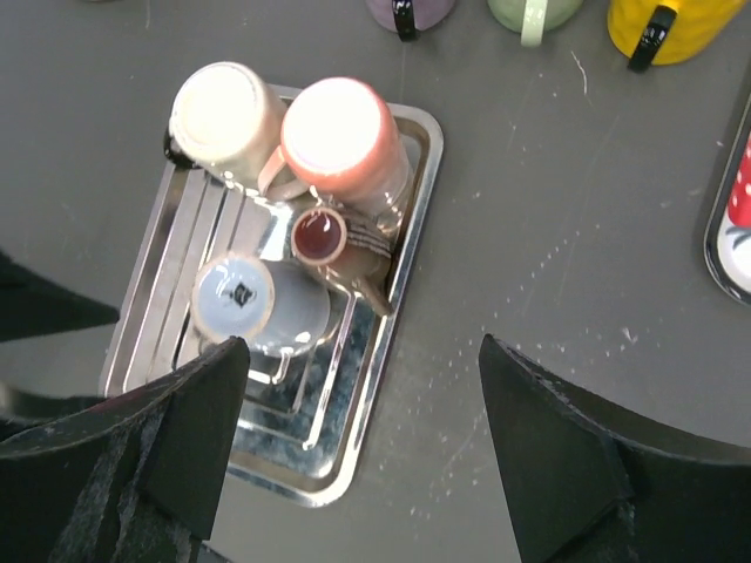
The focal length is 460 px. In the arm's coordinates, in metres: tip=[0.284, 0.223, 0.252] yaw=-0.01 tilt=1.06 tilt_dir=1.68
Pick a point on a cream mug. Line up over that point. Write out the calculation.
Cream mug: pixel (227, 112)
Going straight down, the gripper lands at: (430, 358)
Error right in the picture ~ -0.141 m
Error up in the picture ~ 0.183 m
Picture right, in the arm's axes = (cos(yaw), sin(yaw)) = (cos(-0.01), sin(-0.01)) = (1.000, -0.010)
Picture up, in the arm's axes = (-sin(yaw), cos(yaw)) = (0.010, 1.000)
Move = error right * picture right + error up * picture up = -0.141 * (1.000, -0.010) + 0.183 * (0.010, 1.000) = (-0.139, 0.184) m
New position = tip + move = (0.284, 0.223) + (-0.139, 0.184) = (0.145, 0.407) m
Length of the move = sqrt((-0.139)**2 + 0.184**2) = 0.231 m
Lined up already (within 0.02 m)? 0.231 >= 0.02, so no
